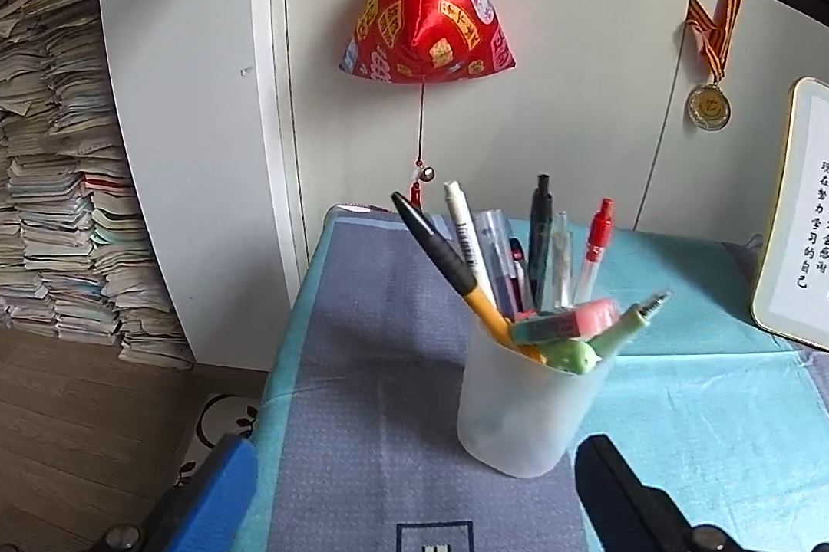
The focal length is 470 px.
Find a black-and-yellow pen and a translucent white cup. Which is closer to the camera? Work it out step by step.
Black-and-yellow pen: at (438, 249), depth ≈ 19.0 cm
Translucent white cup: at (519, 412), depth ≈ 21.5 cm
Compare the depths: 19.0 < 21.5
Closer to the camera: black-and-yellow pen
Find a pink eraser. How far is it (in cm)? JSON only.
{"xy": [592, 318], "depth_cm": 18.1}
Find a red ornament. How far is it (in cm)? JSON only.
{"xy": [429, 24], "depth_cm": 37.4}
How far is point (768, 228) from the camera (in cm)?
33.2
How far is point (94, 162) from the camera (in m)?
0.68
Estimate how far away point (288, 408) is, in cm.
27.7
